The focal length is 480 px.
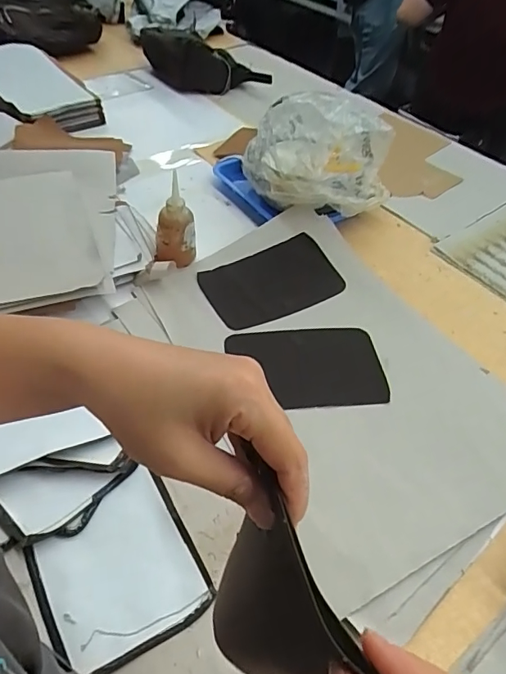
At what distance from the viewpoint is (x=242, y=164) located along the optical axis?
923mm

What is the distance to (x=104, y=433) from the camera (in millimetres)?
562

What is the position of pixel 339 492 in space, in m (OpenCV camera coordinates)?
(0.103, 0.186, 0.572)

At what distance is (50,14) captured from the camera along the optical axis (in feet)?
4.049

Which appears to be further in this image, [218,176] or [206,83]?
[206,83]

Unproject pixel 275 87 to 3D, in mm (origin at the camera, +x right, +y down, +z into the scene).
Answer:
(55, -609, 1173)

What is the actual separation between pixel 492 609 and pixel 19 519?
0.505m

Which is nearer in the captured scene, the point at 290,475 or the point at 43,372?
the point at 290,475

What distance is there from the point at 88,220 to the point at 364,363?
545 millimetres

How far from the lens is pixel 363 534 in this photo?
54.2 centimetres

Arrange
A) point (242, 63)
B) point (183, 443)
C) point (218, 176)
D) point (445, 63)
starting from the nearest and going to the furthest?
point (183, 443)
point (218, 176)
point (242, 63)
point (445, 63)

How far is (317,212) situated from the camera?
0.878m

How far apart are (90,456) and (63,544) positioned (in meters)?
0.096

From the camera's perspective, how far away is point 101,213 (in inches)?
32.86

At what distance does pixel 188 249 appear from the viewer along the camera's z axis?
2.582 ft

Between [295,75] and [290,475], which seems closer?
[290,475]

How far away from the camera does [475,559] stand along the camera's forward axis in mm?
529

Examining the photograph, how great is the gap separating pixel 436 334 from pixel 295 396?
9.93 inches

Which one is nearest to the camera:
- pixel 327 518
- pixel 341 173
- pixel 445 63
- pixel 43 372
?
pixel 43 372

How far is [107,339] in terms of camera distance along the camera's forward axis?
0.234 meters

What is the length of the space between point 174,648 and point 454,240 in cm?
76.4

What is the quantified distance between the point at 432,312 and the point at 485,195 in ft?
1.119

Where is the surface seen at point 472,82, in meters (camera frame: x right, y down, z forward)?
(0.678, -0.787, 1.482)
